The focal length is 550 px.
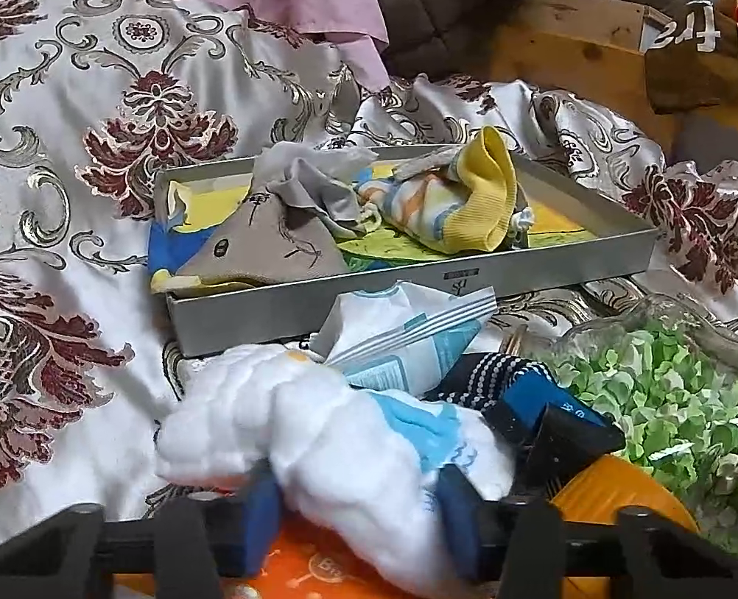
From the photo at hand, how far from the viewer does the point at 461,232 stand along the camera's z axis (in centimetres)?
37.9

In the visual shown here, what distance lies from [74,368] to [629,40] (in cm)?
71.9

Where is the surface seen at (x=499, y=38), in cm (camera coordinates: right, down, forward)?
(19.5, -39.5, 74.6)

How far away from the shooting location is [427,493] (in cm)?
13.5

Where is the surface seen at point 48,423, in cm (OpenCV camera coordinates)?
(-14.3, 5.3, 21.1)

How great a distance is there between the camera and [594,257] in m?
0.365

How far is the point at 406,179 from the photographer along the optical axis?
17.14 inches

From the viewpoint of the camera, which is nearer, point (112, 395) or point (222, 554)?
point (222, 554)

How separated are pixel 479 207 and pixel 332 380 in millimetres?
254

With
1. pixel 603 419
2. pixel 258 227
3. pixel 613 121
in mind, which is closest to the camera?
pixel 603 419

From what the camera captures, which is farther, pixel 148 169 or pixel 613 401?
pixel 148 169

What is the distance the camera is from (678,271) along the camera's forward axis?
1.343 feet

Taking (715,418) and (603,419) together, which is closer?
(603,419)

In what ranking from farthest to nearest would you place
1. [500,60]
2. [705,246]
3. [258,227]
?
1. [500,60]
2. [705,246]
3. [258,227]

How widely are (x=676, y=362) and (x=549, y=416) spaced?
0.124m

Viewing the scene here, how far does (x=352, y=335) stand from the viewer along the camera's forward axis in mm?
211

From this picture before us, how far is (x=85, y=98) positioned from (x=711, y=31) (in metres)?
0.667

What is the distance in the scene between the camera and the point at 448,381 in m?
0.222

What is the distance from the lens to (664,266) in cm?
40.2

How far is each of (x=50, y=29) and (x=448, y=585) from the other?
0.608 meters

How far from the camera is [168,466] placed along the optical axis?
0.495ft

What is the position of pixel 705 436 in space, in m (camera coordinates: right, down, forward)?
(0.146, 0.056, 0.201)

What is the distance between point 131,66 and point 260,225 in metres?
0.300
